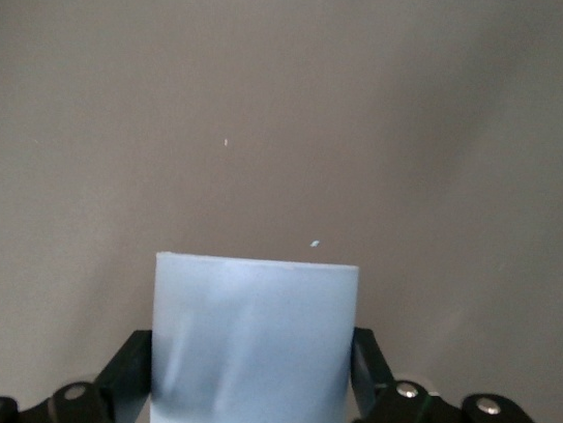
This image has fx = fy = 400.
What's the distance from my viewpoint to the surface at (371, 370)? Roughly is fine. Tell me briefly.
12 cm or so.
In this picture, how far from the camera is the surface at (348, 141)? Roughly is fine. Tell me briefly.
Around 43 cm.
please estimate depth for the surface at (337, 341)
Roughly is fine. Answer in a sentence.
The camera is 13 cm from the surface at (337, 341).
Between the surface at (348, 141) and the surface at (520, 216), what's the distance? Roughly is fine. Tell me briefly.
Straight line: 22 cm.
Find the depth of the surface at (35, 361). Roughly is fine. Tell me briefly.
Looks like 48 cm.
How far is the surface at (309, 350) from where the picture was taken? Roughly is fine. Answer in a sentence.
I'd estimate 12 cm.
